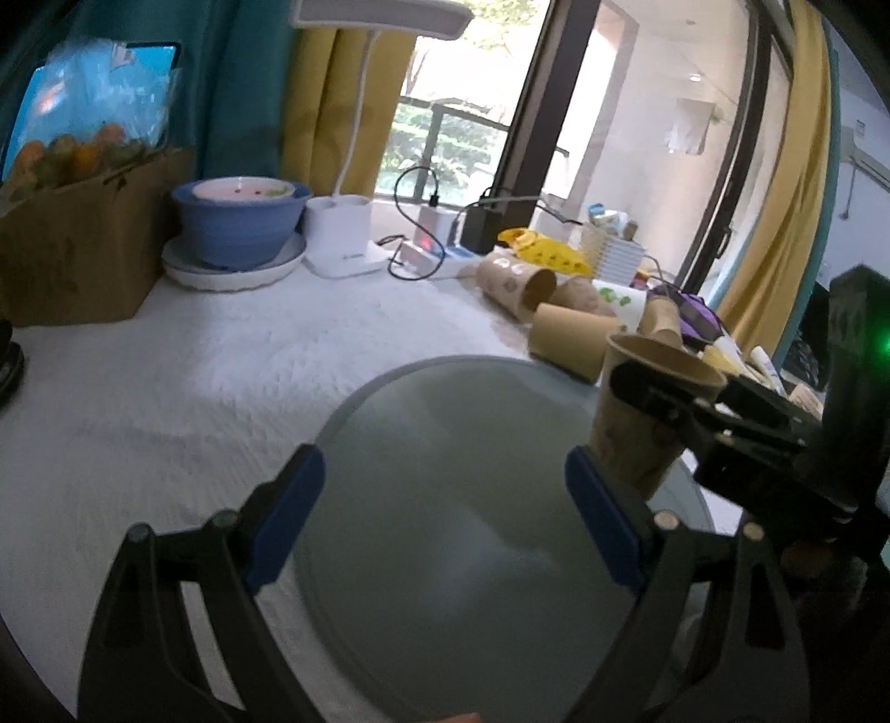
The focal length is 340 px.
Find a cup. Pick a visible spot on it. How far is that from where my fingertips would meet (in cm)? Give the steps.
Where the fingertips would meet: pixel (442, 449), depth ≈ 13.1 cm
Cup: pixel (563, 337), depth ≈ 30.5 cm
Forward = object depth - fingertip depth = 30.5 - 13.1 = 17.4 cm
Right of the fingertips ≈ 11.3 cm
Down from the fingertips ≈ -5.6 cm
Total distance = √(forward² + right² + down²) = √(17.4² + 11.3² + (-5.6)²) = 21.5 cm
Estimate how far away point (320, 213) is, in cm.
35.3
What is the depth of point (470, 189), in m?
1.976
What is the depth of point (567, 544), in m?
0.171
